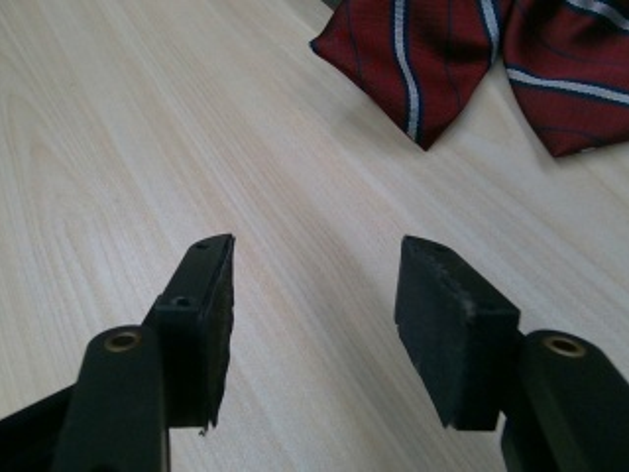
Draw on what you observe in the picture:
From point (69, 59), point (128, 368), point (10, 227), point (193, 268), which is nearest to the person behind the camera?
point (128, 368)

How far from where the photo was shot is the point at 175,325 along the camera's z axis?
0.226 feet

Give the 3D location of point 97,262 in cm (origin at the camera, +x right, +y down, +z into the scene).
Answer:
(-9.5, 1.2, 17.7)

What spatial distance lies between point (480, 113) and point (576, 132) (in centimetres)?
3.4

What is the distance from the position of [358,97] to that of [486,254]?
0.08 meters

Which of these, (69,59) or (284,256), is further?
(69,59)

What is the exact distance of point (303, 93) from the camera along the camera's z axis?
191 mm

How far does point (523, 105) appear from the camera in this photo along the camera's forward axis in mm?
170

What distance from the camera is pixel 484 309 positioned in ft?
0.24

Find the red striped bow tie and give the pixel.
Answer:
(508, 67)

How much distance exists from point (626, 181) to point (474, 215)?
0.169ft

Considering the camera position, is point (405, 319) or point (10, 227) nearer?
point (405, 319)

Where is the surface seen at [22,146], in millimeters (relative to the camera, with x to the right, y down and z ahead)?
(-151, -46, 206)

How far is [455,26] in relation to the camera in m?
0.17

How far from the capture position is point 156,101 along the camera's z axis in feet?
0.66

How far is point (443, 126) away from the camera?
170mm

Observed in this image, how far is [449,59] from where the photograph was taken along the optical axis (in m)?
0.17
